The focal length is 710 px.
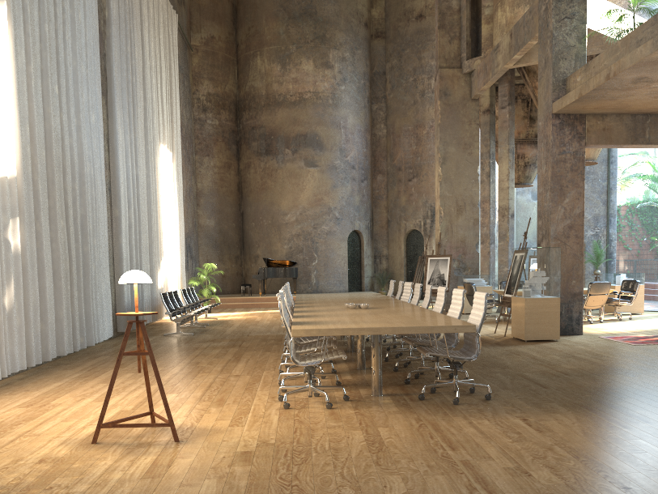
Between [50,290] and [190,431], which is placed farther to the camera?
[50,290]

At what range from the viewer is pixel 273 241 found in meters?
25.9

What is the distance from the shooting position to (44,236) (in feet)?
31.6

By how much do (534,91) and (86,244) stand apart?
11076 mm

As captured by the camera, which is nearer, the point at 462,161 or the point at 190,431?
the point at 190,431

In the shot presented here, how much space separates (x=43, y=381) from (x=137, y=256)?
22.6ft

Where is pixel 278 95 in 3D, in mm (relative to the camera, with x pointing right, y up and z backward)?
(-1774, 5252, -25962)

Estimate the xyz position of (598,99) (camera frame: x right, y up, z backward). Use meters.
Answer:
(4.26, 2.32, -11.42)

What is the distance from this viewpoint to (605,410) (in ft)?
19.6

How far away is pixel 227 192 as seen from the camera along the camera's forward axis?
2664cm

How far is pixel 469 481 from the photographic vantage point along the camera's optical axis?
4065 mm

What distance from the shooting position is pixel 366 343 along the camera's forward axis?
38.4 ft

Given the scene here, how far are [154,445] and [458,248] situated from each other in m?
15.1

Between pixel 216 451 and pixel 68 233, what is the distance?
22.5 feet

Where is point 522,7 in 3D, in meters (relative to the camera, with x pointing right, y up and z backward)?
(4.29, 5.25, -16.32)

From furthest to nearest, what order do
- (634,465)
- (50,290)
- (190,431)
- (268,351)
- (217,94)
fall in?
(217,94) > (268,351) > (50,290) > (190,431) > (634,465)

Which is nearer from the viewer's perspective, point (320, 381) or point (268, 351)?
point (320, 381)

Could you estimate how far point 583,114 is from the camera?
12515 millimetres

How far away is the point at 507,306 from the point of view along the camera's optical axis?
12.4m

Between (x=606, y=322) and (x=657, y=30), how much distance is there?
23.8 ft

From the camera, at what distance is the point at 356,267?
26688mm

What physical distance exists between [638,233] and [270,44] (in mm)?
20443

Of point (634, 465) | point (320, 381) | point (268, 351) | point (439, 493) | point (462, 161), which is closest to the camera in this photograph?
point (439, 493)
